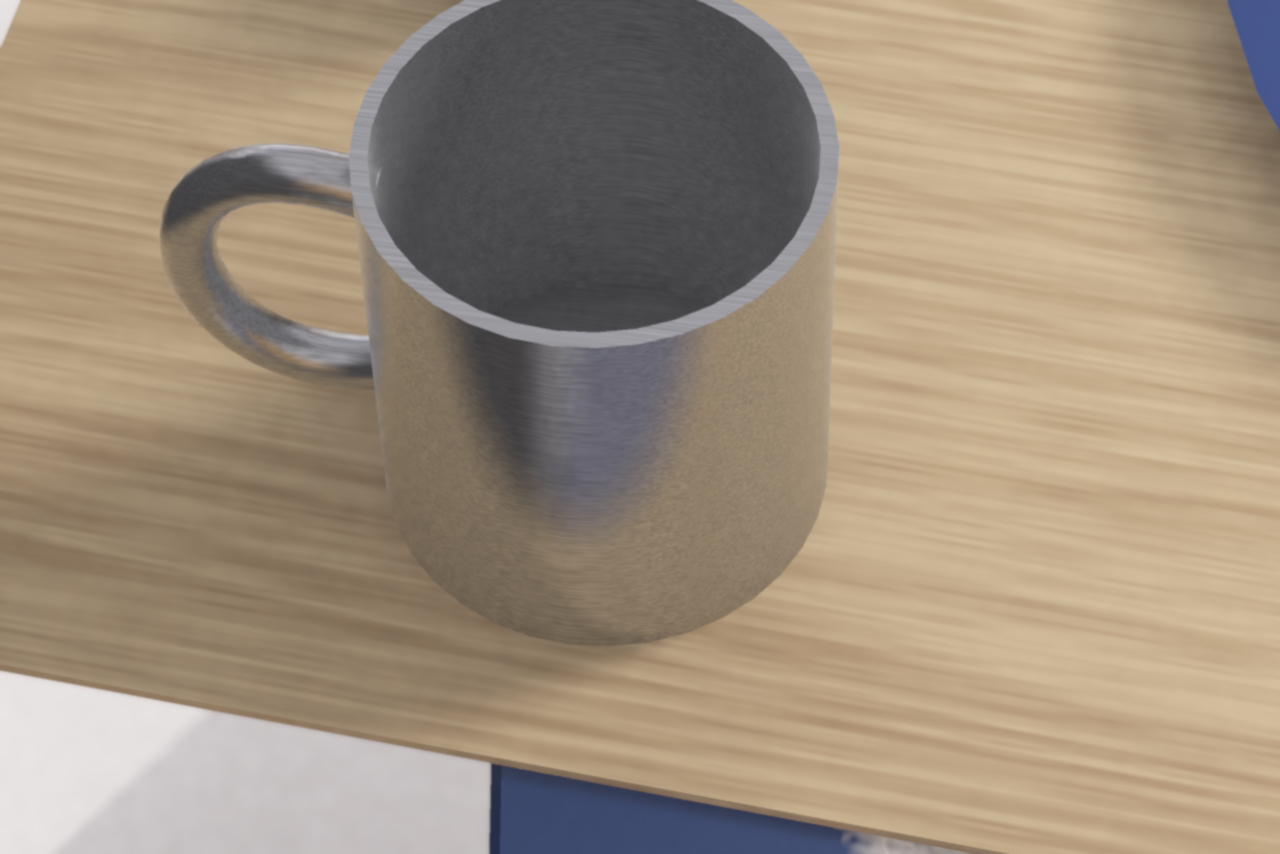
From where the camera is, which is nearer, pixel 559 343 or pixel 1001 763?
pixel 559 343

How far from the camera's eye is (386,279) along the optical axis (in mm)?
643

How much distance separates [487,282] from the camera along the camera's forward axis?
72.7cm

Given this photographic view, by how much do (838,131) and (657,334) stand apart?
14.6 cm

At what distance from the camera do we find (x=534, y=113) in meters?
0.697

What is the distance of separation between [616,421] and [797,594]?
7.3 cm

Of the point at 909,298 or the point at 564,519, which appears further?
the point at 909,298

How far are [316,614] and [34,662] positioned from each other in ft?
0.162

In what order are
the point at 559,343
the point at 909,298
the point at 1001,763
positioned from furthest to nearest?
the point at 909,298 → the point at 1001,763 → the point at 559,343

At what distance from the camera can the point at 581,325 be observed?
733 mm

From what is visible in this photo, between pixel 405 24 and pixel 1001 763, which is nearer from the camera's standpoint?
pixel 1001 763

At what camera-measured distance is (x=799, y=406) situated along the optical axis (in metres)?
0.671

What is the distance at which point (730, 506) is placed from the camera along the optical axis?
67.4 cm

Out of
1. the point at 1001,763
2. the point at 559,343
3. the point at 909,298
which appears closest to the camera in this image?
the point at 559,343

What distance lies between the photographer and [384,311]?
0.652 metres

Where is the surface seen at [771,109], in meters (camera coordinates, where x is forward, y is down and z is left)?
(0.676, -0.053, -0.022)

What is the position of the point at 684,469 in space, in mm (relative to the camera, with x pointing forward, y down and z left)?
(659, 7, -7)

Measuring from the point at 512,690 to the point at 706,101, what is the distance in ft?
0.349

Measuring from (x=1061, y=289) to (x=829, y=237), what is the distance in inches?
4.02

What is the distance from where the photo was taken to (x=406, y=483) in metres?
0.690

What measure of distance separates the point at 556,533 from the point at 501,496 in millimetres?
12

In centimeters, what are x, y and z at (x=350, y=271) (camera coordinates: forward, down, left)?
(74.6, -2.9, 5.4)

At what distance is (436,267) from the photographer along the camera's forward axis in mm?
710
